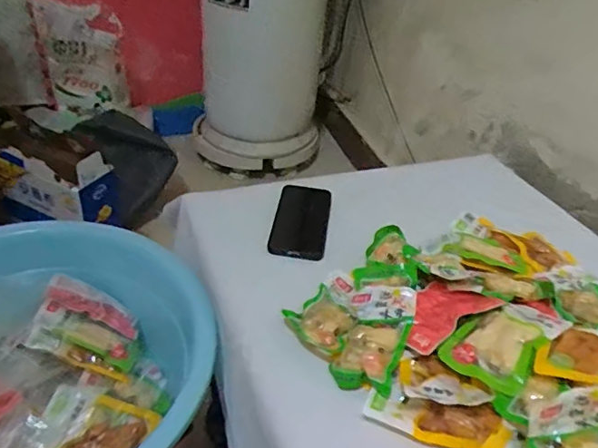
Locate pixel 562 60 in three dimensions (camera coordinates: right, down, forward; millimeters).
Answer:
(494, -308, 980)

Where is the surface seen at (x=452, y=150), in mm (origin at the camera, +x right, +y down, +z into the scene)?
(399, -192, 1357)

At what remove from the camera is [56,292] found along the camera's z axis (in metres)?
0.70

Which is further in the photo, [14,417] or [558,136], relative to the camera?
[558,136]

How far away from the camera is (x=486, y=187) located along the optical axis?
0.87 m

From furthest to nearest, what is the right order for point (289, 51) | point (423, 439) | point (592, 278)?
1. point (289, 51)
2. point (592, 278)
3. point (423, 439)

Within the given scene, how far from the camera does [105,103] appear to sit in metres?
1.61

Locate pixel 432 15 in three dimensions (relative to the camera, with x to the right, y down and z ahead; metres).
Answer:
(0.334, -0.520, 1.306)

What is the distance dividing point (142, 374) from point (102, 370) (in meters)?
0.06

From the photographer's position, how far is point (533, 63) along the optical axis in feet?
3.41

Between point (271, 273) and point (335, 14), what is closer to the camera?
point (271, 273)

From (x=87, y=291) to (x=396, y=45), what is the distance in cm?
106.5

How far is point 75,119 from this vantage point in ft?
5.04

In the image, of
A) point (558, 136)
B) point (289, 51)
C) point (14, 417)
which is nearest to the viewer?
point (14, 417)

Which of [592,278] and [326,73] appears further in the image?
[326,73]

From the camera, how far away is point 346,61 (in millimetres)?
1769

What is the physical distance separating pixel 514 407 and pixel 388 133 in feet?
3.71

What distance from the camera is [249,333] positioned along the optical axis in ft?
1.99

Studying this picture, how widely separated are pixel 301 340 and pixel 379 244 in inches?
7.15

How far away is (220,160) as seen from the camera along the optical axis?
1.66m

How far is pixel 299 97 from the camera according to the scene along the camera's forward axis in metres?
1.67

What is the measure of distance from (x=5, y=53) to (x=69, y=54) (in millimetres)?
158

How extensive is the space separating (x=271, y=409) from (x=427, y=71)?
42.35 inches
